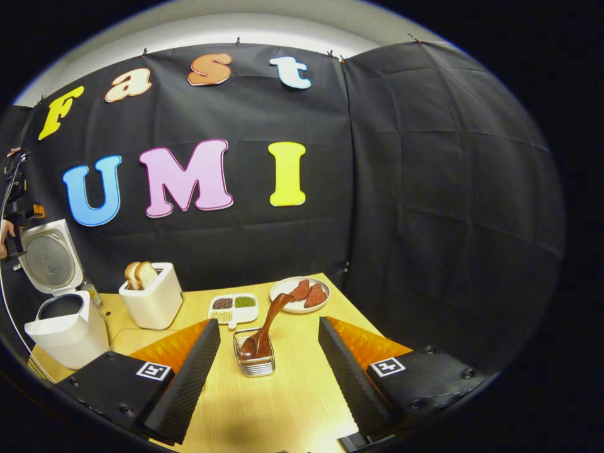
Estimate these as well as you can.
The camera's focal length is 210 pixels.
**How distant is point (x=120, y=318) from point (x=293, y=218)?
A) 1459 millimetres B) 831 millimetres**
B

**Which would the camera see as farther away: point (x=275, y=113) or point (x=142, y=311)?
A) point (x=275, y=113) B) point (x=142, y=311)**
A

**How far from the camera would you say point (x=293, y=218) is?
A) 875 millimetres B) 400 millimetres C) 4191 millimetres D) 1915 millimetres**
A

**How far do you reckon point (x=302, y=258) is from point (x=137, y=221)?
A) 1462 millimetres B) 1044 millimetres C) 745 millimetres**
C

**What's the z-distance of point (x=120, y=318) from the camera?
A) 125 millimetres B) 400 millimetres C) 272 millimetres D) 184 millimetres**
B

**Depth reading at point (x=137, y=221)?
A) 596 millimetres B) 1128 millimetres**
A

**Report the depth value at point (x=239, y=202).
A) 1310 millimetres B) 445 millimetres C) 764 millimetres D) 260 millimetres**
C

